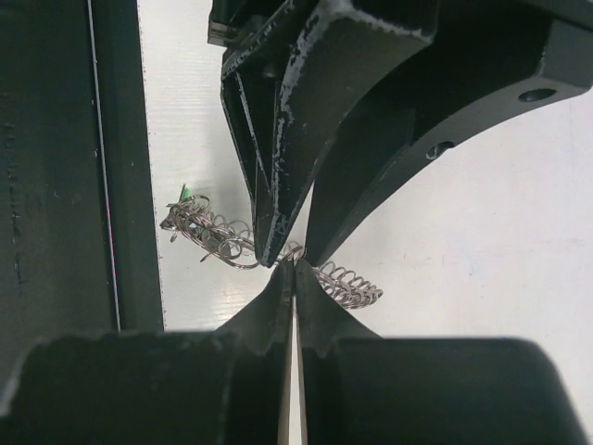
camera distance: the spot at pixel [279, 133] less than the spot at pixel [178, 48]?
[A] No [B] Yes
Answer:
B
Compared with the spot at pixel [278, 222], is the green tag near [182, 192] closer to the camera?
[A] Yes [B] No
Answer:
B
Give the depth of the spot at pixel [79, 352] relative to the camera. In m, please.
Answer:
0.033 meters.
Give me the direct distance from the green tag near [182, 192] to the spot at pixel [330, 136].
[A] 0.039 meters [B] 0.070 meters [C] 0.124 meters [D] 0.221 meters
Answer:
D
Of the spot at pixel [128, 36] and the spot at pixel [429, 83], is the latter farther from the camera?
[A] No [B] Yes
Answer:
A
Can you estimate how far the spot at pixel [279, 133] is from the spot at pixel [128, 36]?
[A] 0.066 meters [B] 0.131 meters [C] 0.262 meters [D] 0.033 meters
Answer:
C
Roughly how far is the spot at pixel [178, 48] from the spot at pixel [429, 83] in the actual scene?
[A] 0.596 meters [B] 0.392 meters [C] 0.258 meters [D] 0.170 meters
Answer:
C
